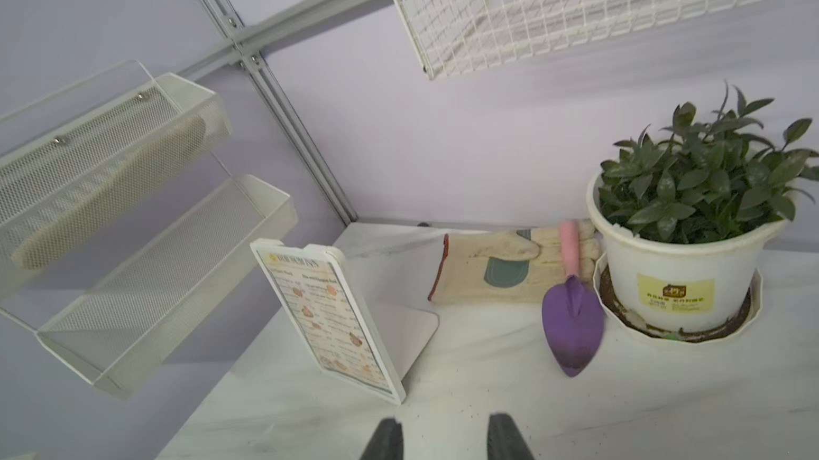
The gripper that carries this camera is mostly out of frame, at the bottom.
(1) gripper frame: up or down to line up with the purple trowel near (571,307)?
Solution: down
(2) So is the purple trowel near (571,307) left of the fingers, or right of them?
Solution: right
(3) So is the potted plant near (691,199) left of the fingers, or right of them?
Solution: right
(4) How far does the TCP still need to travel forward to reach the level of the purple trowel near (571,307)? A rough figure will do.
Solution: 29 centimeters
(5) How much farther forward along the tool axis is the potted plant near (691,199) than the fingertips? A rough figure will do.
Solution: 20 centimeters
